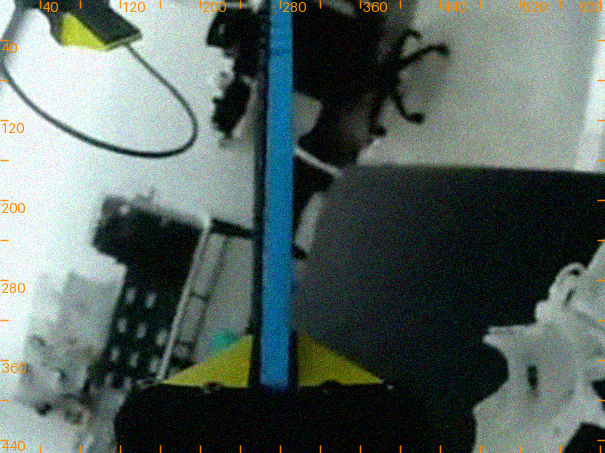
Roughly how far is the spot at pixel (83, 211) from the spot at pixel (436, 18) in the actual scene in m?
2.57 metres

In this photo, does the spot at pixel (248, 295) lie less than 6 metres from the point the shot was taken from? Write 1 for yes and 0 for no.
1

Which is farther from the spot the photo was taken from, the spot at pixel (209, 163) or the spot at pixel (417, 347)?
The spot at pixel (209, 163)

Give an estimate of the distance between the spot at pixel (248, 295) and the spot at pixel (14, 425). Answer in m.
2.33 metres

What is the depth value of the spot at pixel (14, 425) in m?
3.02 metres

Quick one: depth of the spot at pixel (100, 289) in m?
2.69 metres

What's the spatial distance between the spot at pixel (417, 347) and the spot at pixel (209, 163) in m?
2.72 metres

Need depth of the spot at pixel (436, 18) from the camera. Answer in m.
2.26 metres

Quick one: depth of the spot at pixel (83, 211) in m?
2.90 metres

